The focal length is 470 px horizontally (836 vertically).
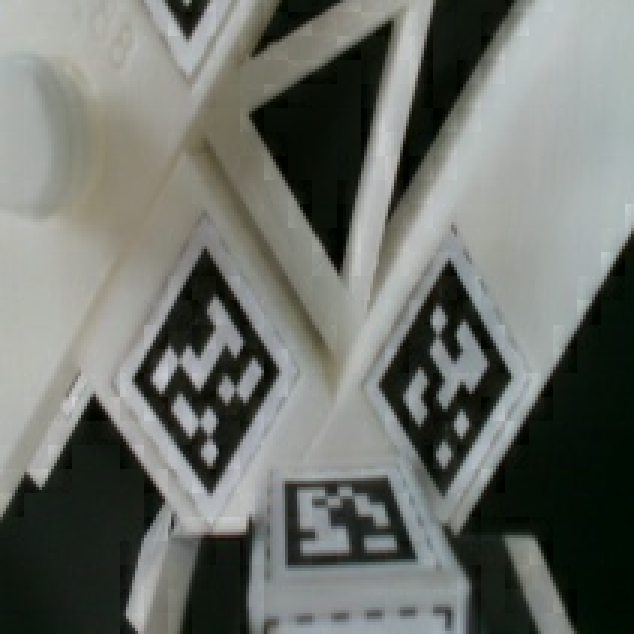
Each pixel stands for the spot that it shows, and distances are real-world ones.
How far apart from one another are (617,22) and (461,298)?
4.3cm

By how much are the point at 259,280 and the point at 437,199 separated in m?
0.038

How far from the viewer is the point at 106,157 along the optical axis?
0.085 metres

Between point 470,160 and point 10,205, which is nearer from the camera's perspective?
point 10,205

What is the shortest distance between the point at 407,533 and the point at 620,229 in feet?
0.201

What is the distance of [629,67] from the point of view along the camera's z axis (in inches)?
3.70

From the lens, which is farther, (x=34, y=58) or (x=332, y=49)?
(x=332, y=49)

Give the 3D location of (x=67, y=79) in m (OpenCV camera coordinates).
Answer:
(-0.040, -0.021, 0.076)

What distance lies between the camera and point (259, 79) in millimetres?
97

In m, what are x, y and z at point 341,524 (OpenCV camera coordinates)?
(0.004, 0.018, 0.073)

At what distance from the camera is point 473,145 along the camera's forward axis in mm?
95

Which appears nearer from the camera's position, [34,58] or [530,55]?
[34,58]

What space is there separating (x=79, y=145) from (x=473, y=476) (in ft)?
0.270

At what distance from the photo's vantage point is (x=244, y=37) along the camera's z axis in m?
0.091

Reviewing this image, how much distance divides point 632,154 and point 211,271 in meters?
0.085

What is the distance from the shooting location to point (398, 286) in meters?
0.097

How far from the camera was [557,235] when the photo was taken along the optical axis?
0.096 m

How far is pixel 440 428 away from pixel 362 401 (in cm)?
1.7

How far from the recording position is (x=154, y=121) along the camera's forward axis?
0.282 ft

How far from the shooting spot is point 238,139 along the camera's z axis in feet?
0.318

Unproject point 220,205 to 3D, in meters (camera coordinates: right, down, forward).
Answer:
(-0.018, -0.012, 0.090)
